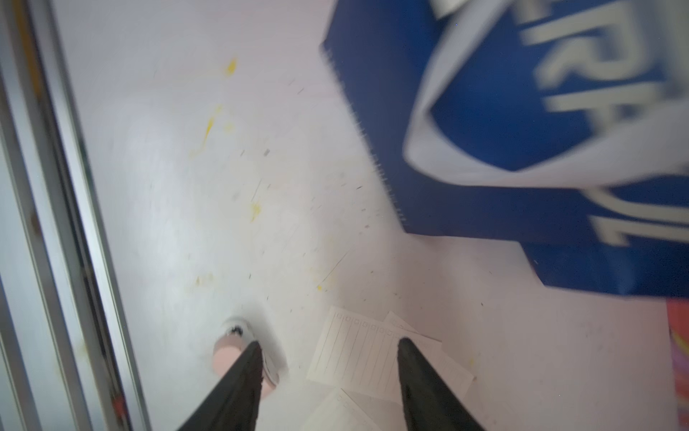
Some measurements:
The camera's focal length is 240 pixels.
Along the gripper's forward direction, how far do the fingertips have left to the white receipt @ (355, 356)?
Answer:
9.9 cm
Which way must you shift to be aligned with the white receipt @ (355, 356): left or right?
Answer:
Right
